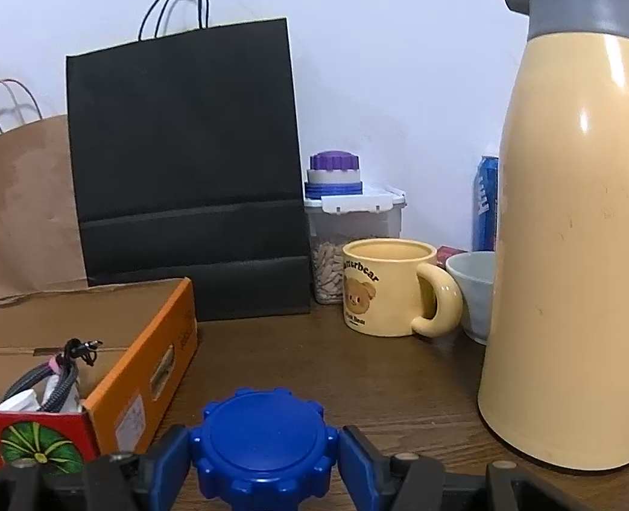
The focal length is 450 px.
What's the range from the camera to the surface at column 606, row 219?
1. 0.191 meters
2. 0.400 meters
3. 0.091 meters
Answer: 1
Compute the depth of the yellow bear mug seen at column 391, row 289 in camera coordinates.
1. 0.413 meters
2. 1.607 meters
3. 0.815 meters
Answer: 1
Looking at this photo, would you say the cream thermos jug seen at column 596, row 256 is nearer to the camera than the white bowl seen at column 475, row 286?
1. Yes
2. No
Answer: 1
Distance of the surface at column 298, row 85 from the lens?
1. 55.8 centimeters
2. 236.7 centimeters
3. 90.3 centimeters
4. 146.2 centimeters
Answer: 1
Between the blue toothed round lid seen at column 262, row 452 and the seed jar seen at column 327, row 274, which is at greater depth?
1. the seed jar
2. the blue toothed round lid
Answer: 1
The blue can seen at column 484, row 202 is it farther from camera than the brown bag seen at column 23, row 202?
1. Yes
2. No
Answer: 1
